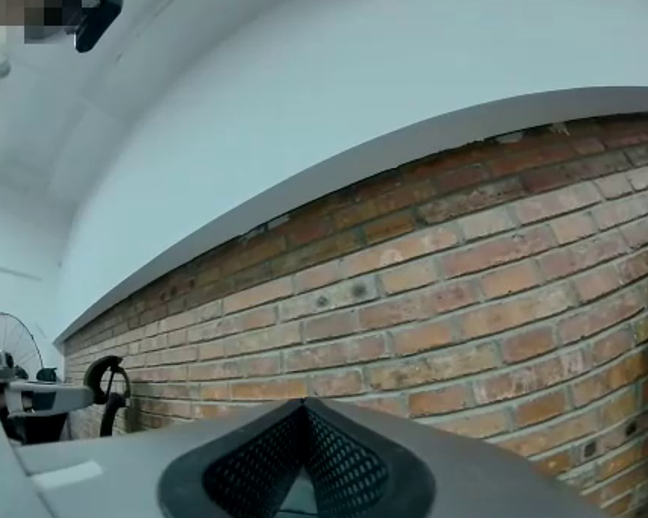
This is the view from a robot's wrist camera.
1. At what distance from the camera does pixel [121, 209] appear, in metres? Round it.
0.83 m
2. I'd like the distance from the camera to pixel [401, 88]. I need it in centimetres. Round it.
41 cm
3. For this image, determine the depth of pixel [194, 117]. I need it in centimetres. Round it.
78 cm
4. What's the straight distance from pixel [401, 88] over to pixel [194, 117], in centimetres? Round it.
79 cm
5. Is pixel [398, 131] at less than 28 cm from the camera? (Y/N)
N
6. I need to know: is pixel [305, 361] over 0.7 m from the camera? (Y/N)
N
